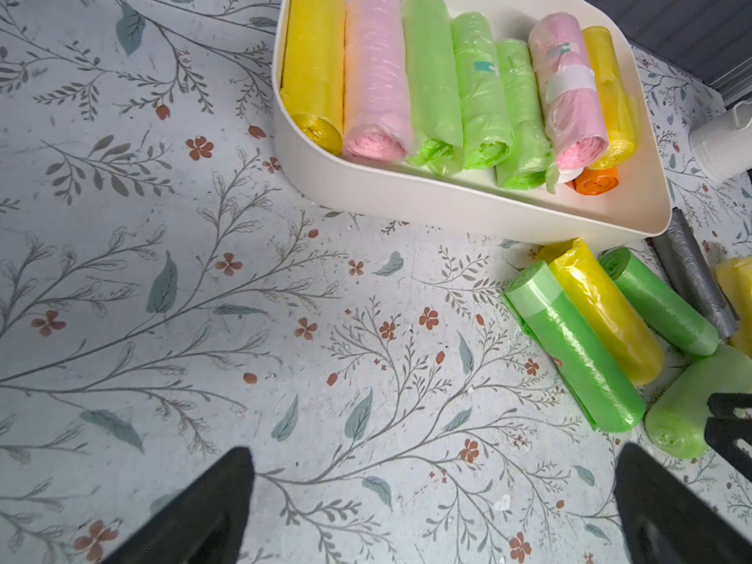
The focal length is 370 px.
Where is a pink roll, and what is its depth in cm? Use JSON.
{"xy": [379, 133], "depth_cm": 26.3}
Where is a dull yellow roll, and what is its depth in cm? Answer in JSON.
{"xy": [742, 276], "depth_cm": 46.0}
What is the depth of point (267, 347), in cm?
23.1
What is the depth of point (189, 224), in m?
0.232
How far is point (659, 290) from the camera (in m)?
0.373
